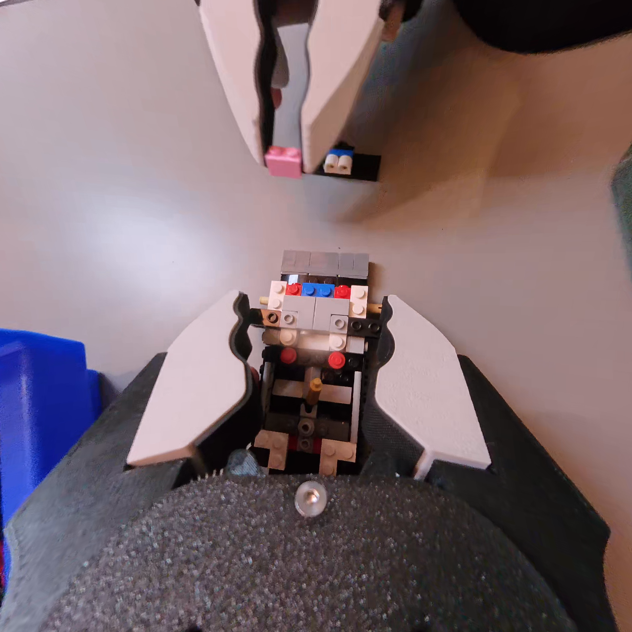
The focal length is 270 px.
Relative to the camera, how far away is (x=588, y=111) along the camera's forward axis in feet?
0.510

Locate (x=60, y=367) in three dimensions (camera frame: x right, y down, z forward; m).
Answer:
(-0.114, 0.023, 0.118)

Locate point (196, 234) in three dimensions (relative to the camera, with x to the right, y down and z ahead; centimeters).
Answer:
(-7.6, -5.2, 16.9)

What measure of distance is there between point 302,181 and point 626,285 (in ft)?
0.600

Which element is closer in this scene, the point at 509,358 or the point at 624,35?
the point at 509,358

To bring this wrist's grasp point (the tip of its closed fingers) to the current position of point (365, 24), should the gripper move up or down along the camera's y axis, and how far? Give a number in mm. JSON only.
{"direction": "up", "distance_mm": 93}

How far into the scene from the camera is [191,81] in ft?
0.647

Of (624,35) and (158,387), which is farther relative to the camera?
(624,35)

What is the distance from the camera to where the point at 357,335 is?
12.2cm

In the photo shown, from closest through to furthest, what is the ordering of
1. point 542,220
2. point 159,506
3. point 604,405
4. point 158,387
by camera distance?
point 159,506 < point 158,387 < point 604,405 < point 542,220

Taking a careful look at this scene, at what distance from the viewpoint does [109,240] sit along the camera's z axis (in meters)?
0.176

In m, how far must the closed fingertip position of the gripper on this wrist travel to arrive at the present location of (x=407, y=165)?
0.102

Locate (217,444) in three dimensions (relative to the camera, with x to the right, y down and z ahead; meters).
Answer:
(-0.024, 0.031, 0.064)

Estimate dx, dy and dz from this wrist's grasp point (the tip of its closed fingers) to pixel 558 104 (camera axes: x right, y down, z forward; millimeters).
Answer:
(146, -117, 15)

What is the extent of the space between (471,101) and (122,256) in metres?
0.242

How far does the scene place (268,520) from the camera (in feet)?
0.150

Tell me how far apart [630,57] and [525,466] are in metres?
0.257

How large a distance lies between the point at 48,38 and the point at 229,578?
397 millimetres

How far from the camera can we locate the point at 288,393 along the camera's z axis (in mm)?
135

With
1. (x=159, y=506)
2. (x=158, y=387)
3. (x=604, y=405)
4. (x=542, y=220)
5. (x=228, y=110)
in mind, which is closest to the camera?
(x=159, y=506)

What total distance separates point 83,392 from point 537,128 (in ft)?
0.933

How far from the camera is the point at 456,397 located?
0.074 metres

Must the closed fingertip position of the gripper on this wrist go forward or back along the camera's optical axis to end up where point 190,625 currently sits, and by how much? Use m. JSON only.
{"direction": "back", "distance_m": 0.108}

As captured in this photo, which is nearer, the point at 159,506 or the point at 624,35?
the point at 159,506

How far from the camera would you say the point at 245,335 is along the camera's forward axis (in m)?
0.105

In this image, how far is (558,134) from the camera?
0.155 metres

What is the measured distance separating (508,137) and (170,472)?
0.226 meters
